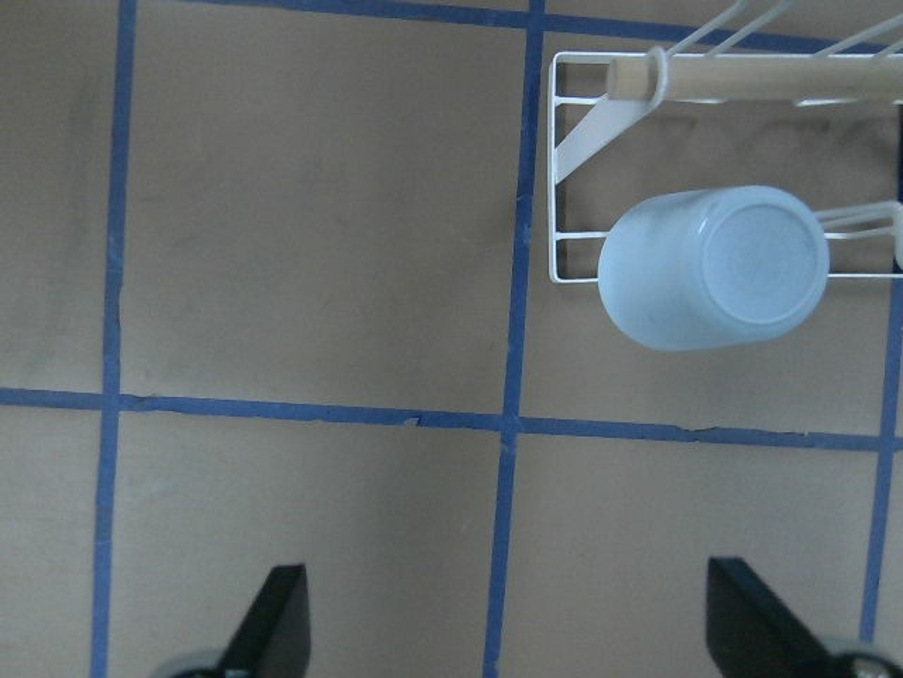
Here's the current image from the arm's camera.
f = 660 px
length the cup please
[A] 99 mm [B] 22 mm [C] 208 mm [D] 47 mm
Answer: [A]
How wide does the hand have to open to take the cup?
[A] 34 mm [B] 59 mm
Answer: [B]
